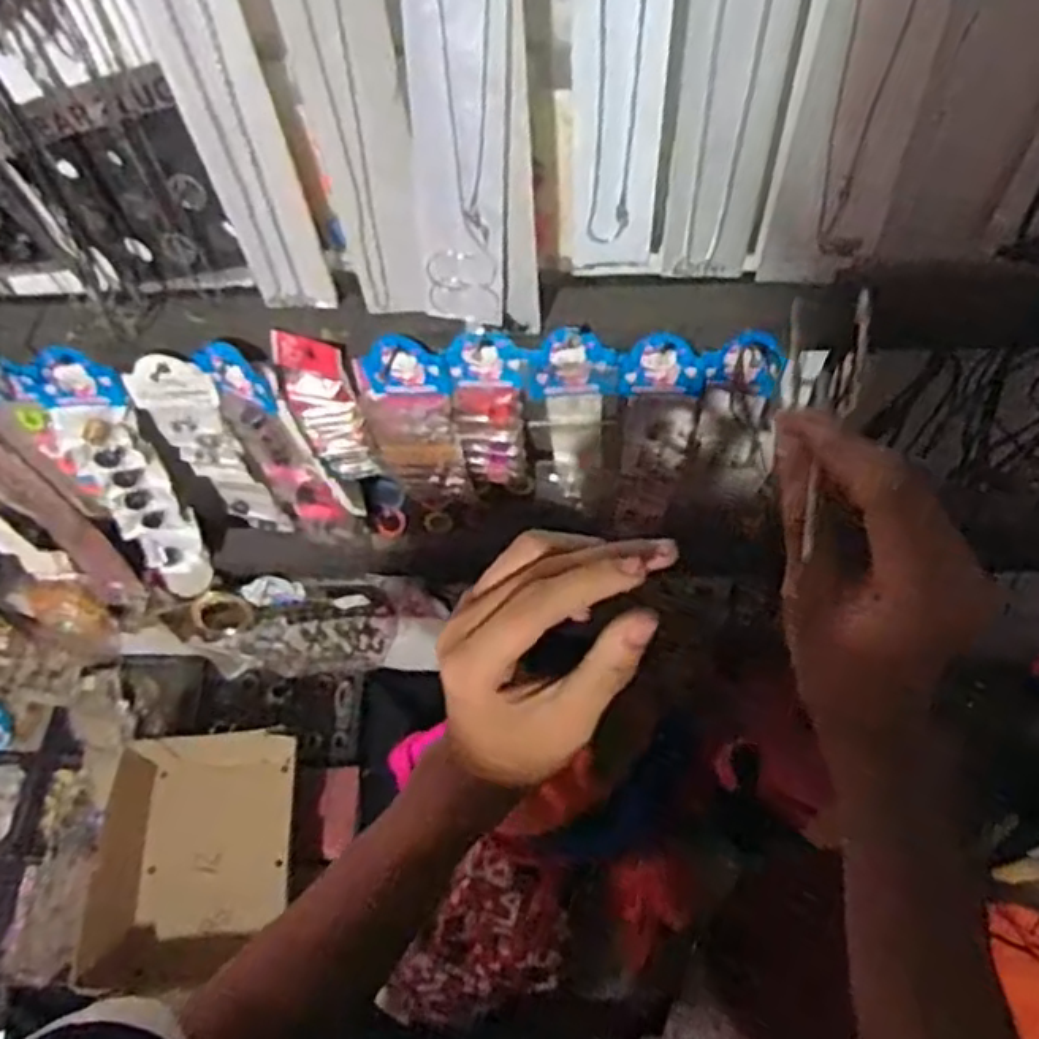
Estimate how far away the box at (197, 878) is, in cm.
92.9
